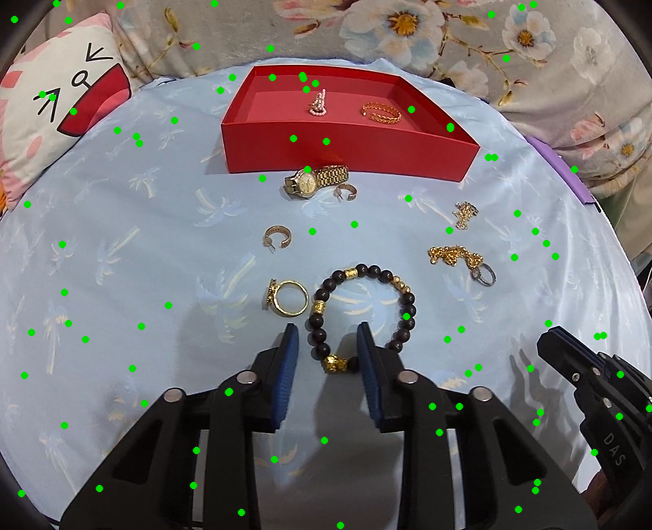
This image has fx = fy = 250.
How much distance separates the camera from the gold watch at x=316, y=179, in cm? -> 18.9 centimetres.
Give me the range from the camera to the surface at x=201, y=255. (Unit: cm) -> It's 14.9 centimetres away.
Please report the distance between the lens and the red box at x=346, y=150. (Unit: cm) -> 19.6 centimetres, roughly.
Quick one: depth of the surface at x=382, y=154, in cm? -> Approximately 20.3 centimetres.
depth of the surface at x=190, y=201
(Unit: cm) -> Estimated at 17.6 centimetres.
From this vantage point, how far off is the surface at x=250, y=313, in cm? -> Maybe 13.2 centimetres.
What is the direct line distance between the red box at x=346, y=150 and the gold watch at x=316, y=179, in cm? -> roughly 4.0 centimetres
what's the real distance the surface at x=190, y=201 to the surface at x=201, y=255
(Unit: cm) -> They're about 5.9 centimetres apart.
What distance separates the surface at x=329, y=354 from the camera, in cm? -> The surface at x=329, y=354 sits about 12.3 centimetres away.
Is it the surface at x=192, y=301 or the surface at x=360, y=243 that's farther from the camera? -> My answer is the surface at x=360, y=243.
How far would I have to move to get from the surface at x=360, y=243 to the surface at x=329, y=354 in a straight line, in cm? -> I get 8.0 centimetres.
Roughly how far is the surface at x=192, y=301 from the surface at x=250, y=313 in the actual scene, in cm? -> 3.6 centimetres or so.
